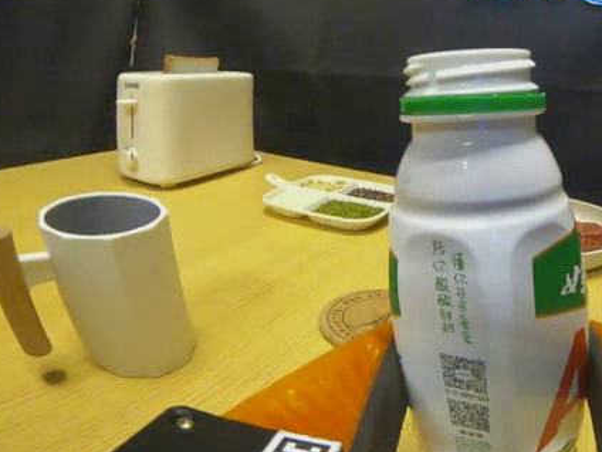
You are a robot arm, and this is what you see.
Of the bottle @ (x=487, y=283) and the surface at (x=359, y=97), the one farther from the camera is the surface at (x=359, y=97).
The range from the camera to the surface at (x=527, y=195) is 0.092 metres.
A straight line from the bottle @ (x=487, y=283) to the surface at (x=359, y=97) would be 0.773 metres long.
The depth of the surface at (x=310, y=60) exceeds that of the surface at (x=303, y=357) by 0.579 metres.
